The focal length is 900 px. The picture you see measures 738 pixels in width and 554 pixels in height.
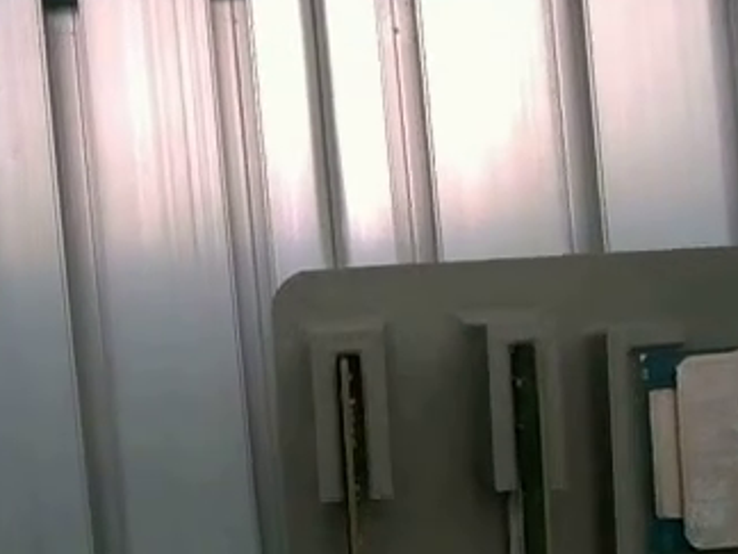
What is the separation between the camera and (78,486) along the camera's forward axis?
206mm

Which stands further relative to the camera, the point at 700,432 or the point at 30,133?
the point at 30,133

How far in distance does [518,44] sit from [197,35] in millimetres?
76

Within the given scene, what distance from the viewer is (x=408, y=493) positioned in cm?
20.1

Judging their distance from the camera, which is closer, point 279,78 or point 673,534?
point 673,534

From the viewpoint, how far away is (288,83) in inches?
8.51

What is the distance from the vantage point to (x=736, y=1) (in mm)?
223

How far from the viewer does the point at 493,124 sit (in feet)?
0.710

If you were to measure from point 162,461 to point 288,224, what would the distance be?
6.3 cm

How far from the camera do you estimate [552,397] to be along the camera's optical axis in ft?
0.595

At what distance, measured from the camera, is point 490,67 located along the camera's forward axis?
0.714ft

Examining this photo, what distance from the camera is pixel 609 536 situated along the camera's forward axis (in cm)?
20.1

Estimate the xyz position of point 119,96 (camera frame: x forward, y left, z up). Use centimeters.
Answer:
(21.4, 5.9, 4.2)

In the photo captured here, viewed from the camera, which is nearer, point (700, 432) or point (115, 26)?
point (700, 432)

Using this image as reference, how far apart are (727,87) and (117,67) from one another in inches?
5.70

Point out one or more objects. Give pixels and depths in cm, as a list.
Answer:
- ram [349,468]: 17.7 cm

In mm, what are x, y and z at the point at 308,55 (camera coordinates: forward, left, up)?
(217, 14, 52)

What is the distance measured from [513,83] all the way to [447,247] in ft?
0.138
